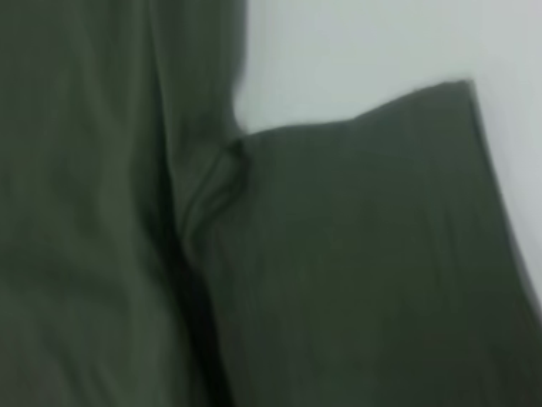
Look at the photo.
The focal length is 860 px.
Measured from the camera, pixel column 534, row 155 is 22.7 cm away.
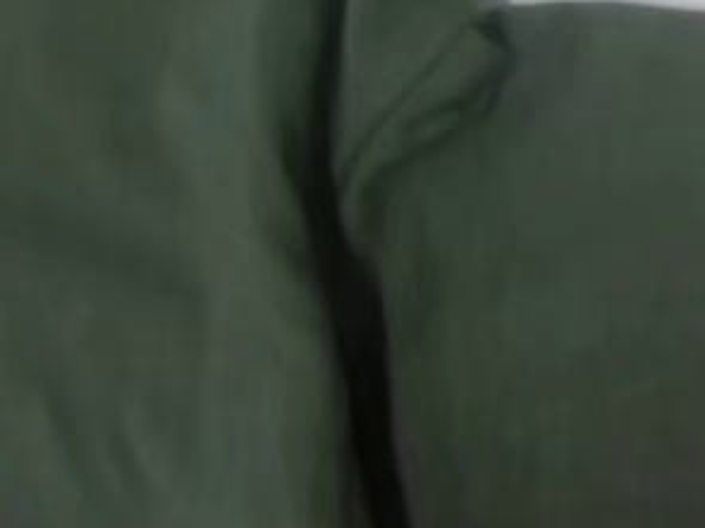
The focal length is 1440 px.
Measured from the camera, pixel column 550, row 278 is 21.9 cm away.
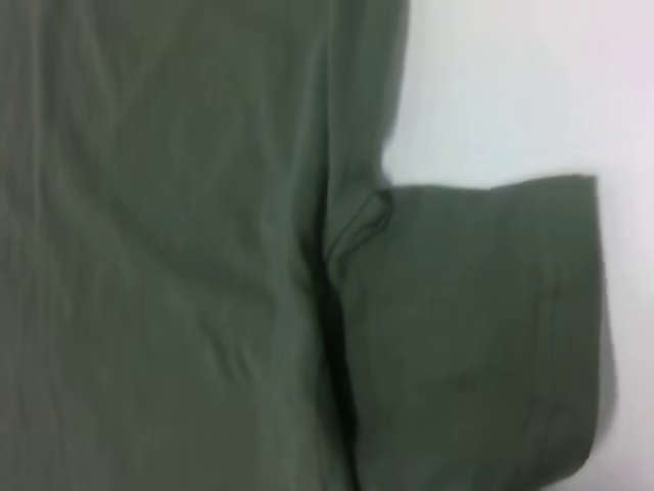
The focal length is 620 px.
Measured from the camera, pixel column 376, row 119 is 25.0 cm away.
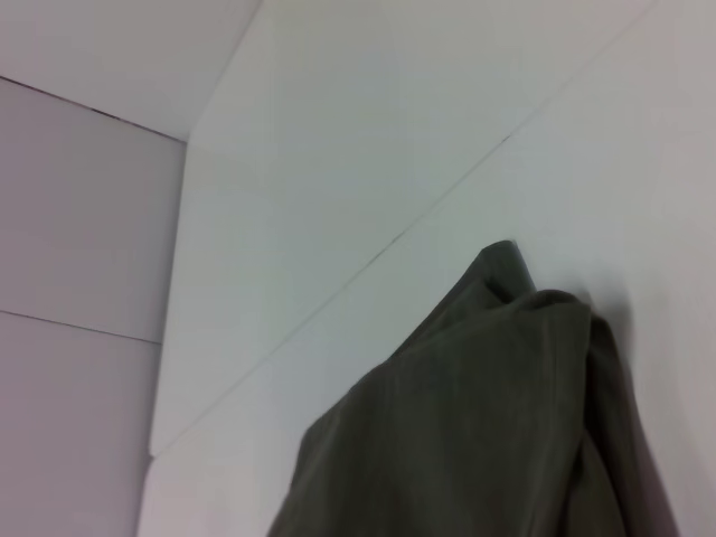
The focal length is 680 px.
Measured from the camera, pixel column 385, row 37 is 59.4 cm away.
